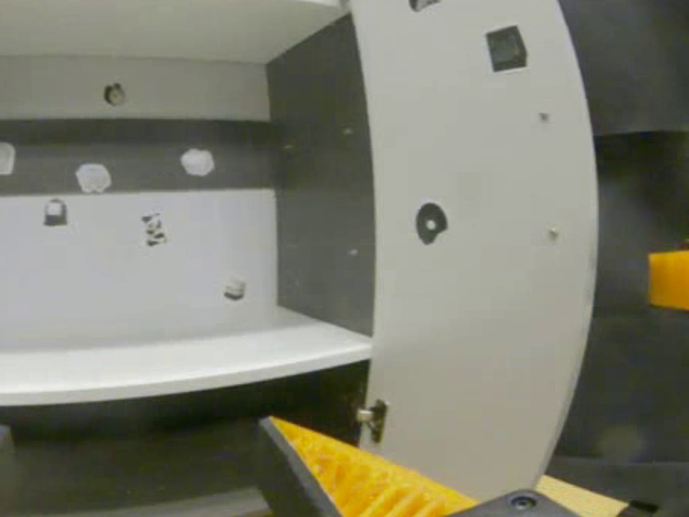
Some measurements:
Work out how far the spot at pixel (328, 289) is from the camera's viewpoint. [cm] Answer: 62.1 cm.
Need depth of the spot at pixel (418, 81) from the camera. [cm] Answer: 43.4 cm.
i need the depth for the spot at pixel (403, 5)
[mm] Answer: 424 mm.
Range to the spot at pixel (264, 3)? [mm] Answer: 467 mm.
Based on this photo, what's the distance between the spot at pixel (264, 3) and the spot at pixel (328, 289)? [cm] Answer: 39.2 cm.
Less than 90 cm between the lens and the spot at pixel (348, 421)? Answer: Yep.
